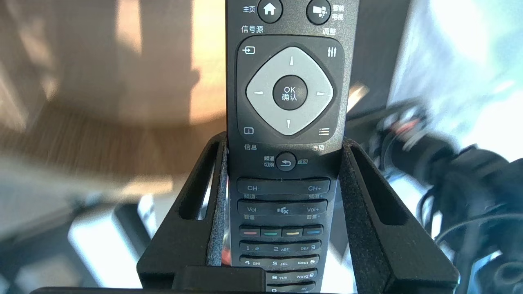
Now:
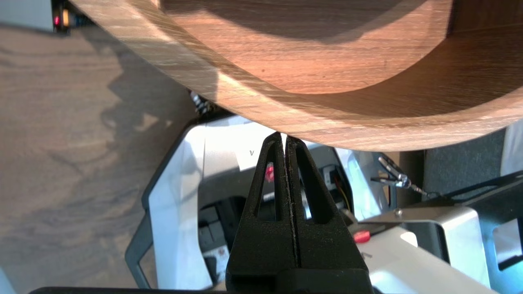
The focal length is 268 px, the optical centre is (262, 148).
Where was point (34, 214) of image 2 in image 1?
out of view
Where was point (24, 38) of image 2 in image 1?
out of view
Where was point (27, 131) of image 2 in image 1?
out of view
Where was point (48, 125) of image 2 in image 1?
out of view
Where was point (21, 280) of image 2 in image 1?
out of view
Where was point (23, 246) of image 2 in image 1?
out of view
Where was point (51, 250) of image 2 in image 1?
out of view
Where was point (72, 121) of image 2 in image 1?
out of view
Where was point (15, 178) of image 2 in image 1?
out of view
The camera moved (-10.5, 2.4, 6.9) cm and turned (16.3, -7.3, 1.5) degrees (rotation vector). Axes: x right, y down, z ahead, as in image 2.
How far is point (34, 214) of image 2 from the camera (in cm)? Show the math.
Match in image 1: out of view, so can't triangulate
Depth by eye ≈ 64.1 cm
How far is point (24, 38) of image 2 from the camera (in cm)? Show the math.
Match in image 1: out of view, so can't triangulate
Depth by eye ≈ 55.7 cm
